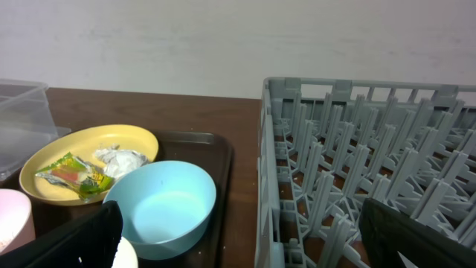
[request] how much do we shift the wrist sideways to center the fingers on the tray located at x=202, y=149
[reply] Left by 2.3 inches
[request] Relative to where the hand is now, is the plate located at x=132, y=138 left or right?
[reply] Left
[request] how far are the fingertips from the light blue bowl located at x=164, y=194?
[reply] About 9.4 inches
[request] Ignoring left-right and up-down, how far ahead of the fingers along the tool axis is the plate located at x=132, y=138?
[reply] About 12.2 inches
